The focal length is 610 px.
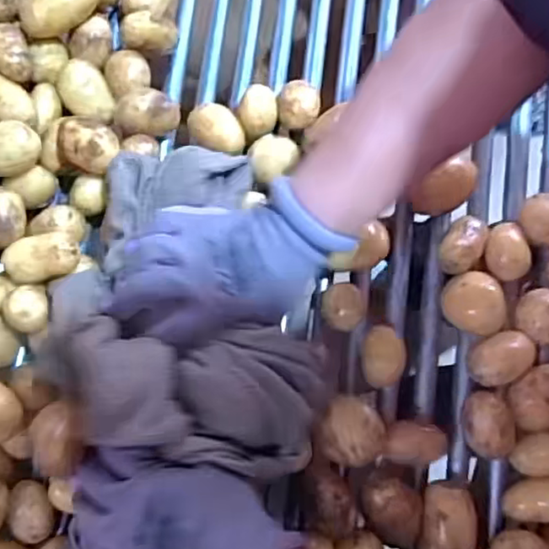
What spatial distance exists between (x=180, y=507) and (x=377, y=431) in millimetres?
143

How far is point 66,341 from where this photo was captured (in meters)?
0.380

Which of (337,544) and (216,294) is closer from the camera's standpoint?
(216,294)

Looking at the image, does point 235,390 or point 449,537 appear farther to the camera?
point 449,537

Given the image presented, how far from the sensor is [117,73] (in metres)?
0.465

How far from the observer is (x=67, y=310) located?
0.392 m

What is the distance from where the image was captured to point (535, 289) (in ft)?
1.580

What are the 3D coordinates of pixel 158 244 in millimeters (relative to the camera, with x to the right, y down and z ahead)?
(-76, -19, 389)

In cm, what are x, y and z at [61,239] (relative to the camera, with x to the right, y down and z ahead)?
(-14.6, -2.4, 40.0)

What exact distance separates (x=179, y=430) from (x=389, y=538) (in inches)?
6.70

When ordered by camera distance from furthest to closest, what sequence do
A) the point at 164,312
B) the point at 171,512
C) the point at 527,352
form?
1. the point at 527,352
2. the point at 164,312
3. the point at 171,512

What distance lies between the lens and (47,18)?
442 millimetres

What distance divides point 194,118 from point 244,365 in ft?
0.663

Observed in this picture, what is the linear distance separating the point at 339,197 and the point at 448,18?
0.361 ft

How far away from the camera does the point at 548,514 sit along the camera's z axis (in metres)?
0.442

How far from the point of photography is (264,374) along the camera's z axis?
37.3 centimetres

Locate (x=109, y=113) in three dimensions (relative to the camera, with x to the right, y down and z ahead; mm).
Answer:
(-130, -125, 469)

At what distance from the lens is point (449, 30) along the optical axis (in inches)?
14.12

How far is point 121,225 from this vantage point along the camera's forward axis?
42.0 cm

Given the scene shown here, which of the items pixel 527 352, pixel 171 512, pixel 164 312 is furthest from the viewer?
pixel 527 352

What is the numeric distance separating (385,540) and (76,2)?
0.442 m

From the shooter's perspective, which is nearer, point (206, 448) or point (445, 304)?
point (206, 448)

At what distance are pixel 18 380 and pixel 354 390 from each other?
0.234m
